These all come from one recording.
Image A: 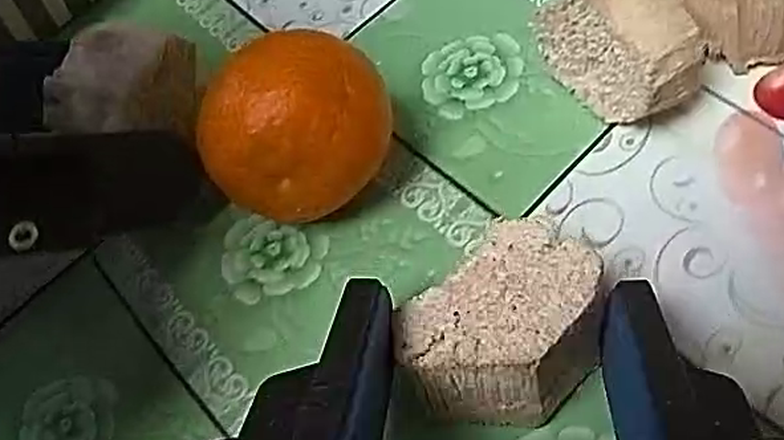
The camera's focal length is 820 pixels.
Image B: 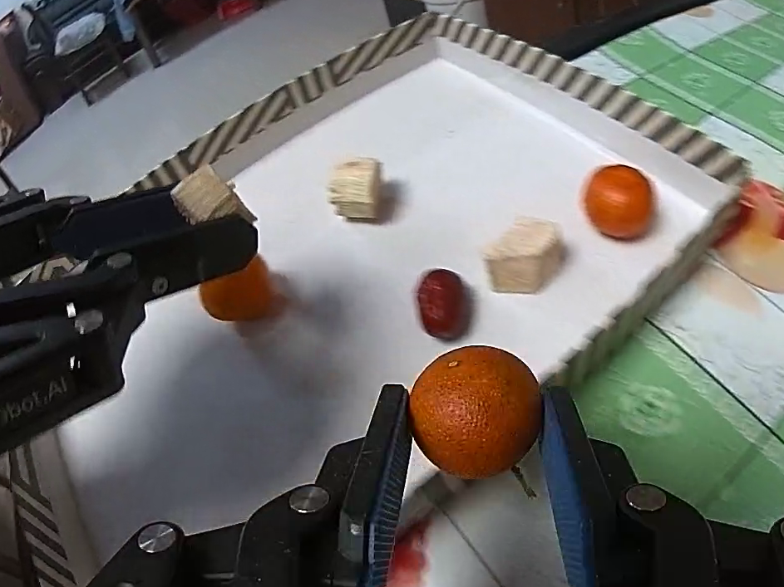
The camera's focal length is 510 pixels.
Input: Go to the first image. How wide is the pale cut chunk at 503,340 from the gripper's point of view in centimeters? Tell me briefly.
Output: I'd estimate 3.3 cm.
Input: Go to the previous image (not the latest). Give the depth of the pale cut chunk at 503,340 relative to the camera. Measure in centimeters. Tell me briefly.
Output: The depth is 11.0 cm.
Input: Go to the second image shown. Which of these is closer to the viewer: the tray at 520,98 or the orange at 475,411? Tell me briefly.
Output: That's the orange.
